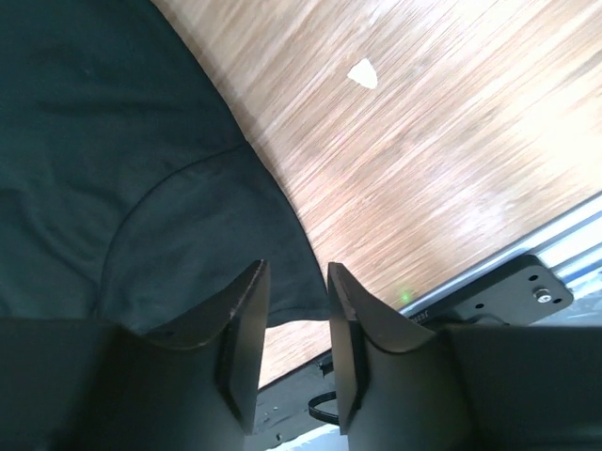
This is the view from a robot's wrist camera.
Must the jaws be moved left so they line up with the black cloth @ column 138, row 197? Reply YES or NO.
YES

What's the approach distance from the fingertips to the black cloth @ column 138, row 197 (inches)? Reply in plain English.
Only counting the approach direction, the black cloth @ column 138, row 197 is forward of the fingertip plane by 2.1 in.

